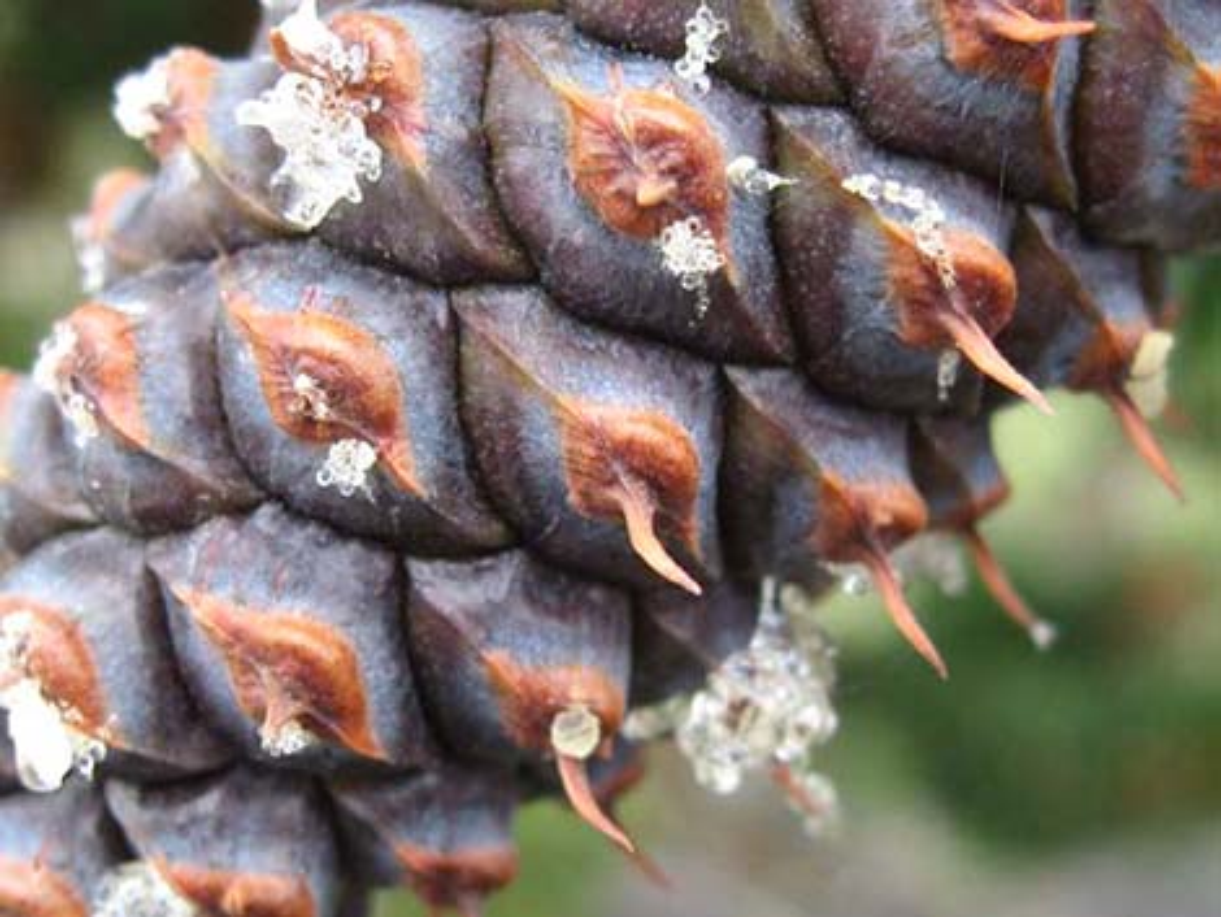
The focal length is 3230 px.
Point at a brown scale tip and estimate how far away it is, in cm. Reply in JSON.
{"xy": [289, 671], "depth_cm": 13.4}
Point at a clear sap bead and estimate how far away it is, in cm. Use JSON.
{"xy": [1152, 372], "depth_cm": 14.7}
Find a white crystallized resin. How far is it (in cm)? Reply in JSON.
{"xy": [759, 713], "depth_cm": 14.4}
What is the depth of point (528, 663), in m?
0.138
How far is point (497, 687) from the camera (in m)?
0.138
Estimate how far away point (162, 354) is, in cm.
13.8
